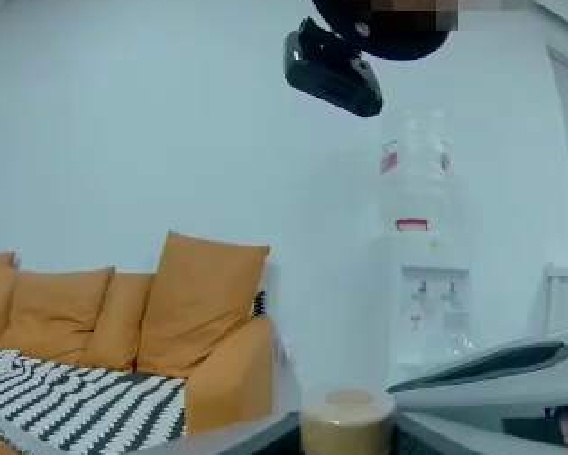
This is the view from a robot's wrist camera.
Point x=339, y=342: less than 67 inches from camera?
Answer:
yep
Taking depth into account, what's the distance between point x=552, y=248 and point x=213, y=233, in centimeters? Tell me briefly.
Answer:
The estimated distance from point x=213, y=233 to point x=552, y=248 is 178.4 centimeters.
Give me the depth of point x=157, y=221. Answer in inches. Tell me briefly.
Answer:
Point x=157, y=221 appears at a camera distance of 46.8 inches.
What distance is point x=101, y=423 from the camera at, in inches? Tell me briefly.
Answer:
In this image, the depth of point x=101, y=423 is roughly 19.1 inches.
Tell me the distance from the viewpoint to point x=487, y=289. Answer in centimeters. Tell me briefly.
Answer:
In this image, the depth of point x=487, y=289 is roughly 107.1 centimeters.
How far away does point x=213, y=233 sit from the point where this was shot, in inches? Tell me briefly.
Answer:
Looking through the camera, point x=213, y=233 is about 46.0 inches away.
